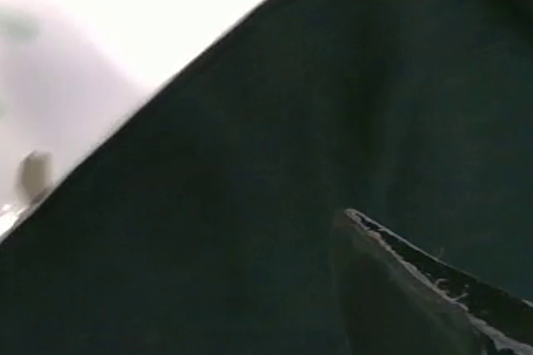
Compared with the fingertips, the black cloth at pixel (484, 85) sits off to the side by ten centimetres right.
